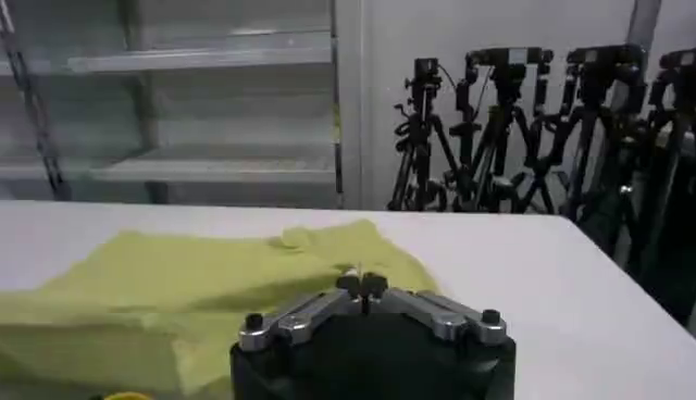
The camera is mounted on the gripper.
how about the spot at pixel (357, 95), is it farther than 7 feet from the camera no
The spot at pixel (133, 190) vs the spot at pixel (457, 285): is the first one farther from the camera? yes
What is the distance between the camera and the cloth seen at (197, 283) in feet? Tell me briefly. Close to 1.5 feet.
